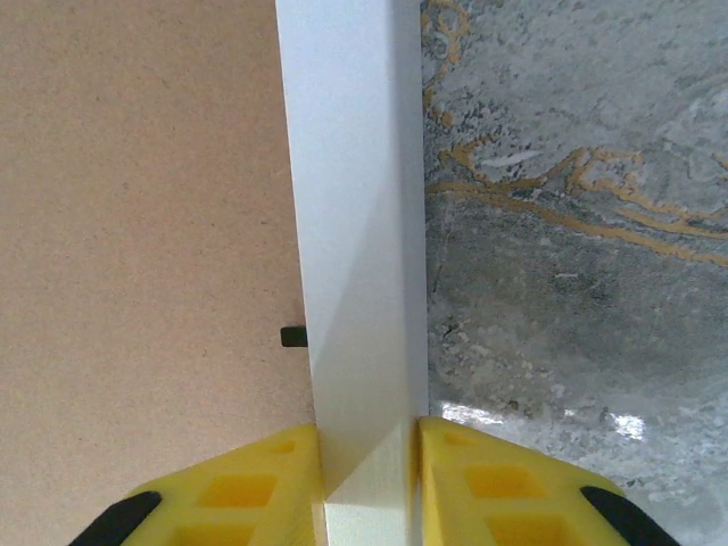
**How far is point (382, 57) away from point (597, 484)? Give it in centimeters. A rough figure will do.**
About 7 cm

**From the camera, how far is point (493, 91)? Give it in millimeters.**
About 84 mm

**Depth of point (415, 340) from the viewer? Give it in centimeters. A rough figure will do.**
About 9 cm

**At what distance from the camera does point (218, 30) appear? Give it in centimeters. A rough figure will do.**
About 10 cm

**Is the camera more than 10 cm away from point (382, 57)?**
No

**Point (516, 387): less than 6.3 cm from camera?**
No

